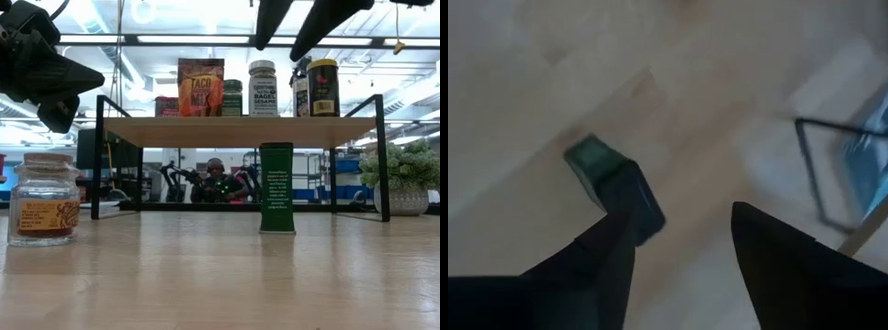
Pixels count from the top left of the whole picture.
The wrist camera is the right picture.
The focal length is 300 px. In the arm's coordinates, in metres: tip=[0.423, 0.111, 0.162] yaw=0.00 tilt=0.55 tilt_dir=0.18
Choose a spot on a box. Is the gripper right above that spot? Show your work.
Box: at (612, 184)
Spot straight below the gripper: (566, 141)
Error right in the image ≈ 0.005 m
Error up in the image ≈ -0.013 m
Image right, in the arm's axes = (cos(yaw), sin(yaw)) = (cos(0.00), sin(0.00)) = (1.000, 0.000)
Image up, in the arm's axes = (-sin(yaw), cos(yaw)) = (0.000, 1.000)
Move = error right × image right + error up × image up = 0.005 × (1.000, 0.000) + (-0.013) × (0.000, 1.000) = (0.005, -0.013) m
Target = tip + move = (0.423, 0.111) + (0.005, -0.013) = (0.428, 0.098) m
Length of the move = √(0.005² + (-0.013)²) = 0.014 m
Lined up (within 0.02 m)? 0.014 < 0.02, so yes
